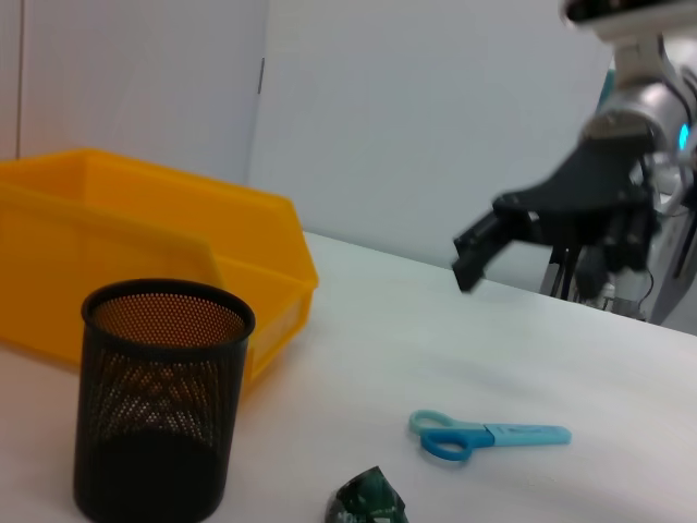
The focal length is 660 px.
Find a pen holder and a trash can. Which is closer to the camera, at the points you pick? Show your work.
Pen holder: at (157, 399), depth ≈ 30.5 cm
Trash can: at (141, 263), depth ≈ 41.1 cm
Comparison: 30.5 < 41.1
Answer: pen holder
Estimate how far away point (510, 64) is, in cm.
75.5
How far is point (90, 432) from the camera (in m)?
0.318
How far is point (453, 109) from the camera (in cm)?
78.7
